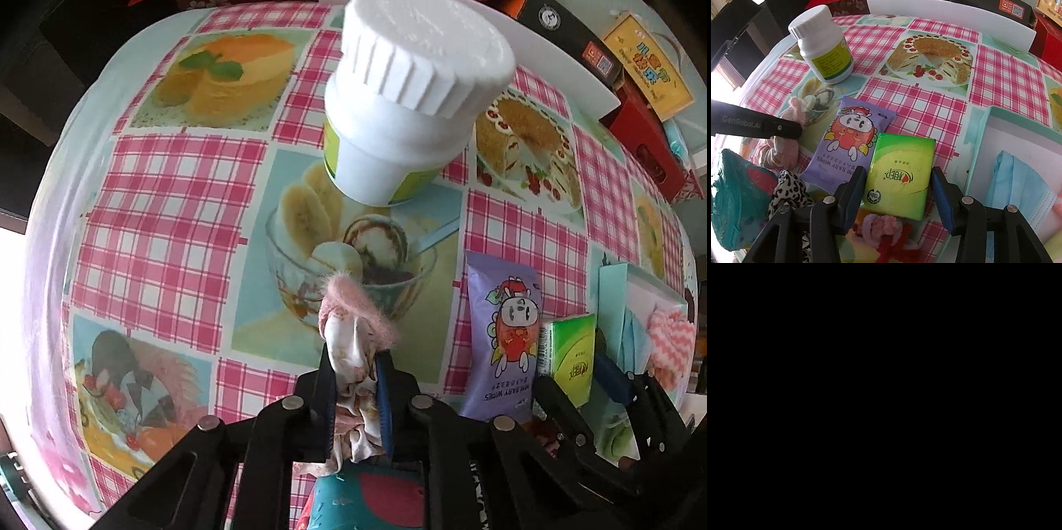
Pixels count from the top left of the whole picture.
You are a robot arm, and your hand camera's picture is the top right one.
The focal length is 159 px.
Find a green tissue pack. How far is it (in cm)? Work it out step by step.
Position in the image: (901, 172)
Edge pixels: (869, 169), (929, 180)
Span in the image = sqrt((929 - 869)^2 + (180 - 169)^2) = 61 px
True span ≈ 4.5 cm
Depth = focal length * true span / span in the image = 159 * 4.5 / 61 = 11.7 cm
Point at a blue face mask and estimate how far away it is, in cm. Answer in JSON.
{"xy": [1020, 183], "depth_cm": 8.9}
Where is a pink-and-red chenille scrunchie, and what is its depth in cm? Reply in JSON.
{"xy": [885, 232], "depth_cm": 9.2}
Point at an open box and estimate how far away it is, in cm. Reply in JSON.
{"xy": [1021, 123], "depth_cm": 11.6}
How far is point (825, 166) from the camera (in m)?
0.127
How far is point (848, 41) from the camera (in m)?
0.245
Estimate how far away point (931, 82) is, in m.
0.177
